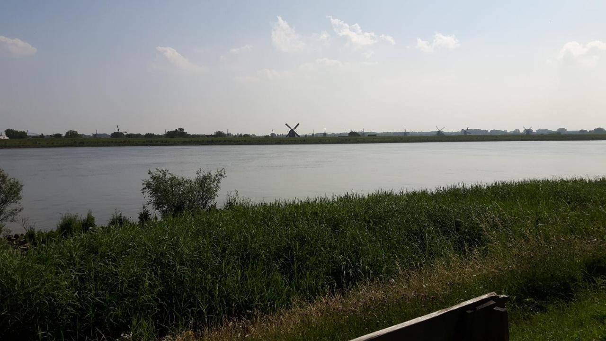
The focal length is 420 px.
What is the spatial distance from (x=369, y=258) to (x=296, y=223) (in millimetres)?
1811

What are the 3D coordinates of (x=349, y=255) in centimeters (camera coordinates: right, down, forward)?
(80, 145, 716)

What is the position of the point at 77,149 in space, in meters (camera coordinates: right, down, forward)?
(-35.10, -3.28, 64.88)

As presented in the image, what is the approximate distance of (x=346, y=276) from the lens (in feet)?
22.5

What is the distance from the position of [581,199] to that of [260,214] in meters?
8.45

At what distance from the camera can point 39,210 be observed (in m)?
15.4

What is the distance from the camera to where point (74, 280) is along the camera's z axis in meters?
5.17

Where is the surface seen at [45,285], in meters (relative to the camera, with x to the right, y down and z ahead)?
(-2.92, 1.31, 4.71)

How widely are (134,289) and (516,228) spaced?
6.93m

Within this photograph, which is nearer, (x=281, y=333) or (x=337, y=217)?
(x=281, y=333)

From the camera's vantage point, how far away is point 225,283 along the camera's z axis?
18.4ft

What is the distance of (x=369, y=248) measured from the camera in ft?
23.7

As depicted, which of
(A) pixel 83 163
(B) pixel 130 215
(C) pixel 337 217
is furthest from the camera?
(A) pixel 83 163

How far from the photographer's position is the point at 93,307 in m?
4.89

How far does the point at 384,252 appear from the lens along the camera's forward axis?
7.43 metres

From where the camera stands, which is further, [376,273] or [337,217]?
[337,217]

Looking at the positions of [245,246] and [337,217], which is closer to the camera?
[245,246]

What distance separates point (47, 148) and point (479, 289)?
75.2m

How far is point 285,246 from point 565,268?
4.05m

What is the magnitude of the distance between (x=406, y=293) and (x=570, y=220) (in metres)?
5.26

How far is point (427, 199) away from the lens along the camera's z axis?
11.7 m

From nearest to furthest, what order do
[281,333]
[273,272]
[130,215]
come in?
[281,333] < [273,272] < [130,215]

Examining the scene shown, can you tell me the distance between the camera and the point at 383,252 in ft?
23.9
